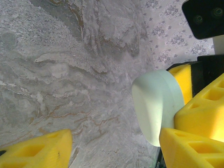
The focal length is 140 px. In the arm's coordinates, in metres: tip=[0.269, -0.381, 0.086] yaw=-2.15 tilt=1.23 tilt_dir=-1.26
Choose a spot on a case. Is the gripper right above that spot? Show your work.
Case: at (157, 105)
Going straight down, the gripper lands at: (51, 136)
Gap right in the image ≈ 0.003 m
Gap up in the image ≈ 0.019 m
Image right, in the arm's axes = (cos(yaw), sin(yaw)) = (cos(-2.15), sin(-2.15)) = (-0.547, -0.837)
Image up, in the arm's axes = (-sin(yaw), cos(yaw)) = (0.837, -0.547)
Move = gap right × image right + gap up × image up = 0.003 × (-0.547, -0.837) + 0.019 × (0.837, -0.547) = (0.014, -0.013) m
Goal = tip + move = (0.269, -0.381) + (0.014, -0.013) = (0.283, -0.394) m
Distance to move = √(0.014² + (-0.013)²) = 0.019 m
Lined up (within 0.02 m)? 0.019 < 0.02, so yes
